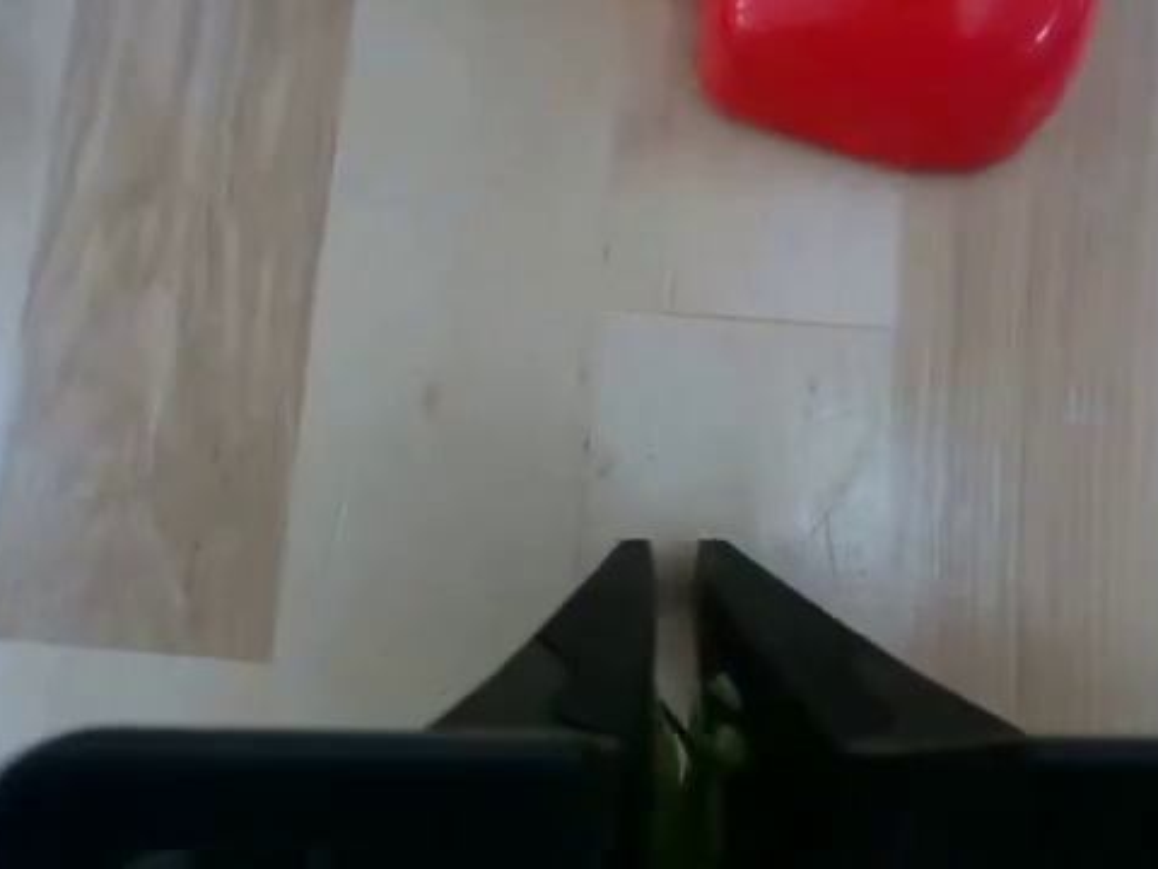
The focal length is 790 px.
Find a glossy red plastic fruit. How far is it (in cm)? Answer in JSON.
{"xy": [898, 71], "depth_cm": 10.4}
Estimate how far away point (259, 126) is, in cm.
12.3
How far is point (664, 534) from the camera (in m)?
0.112
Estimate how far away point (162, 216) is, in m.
0.122
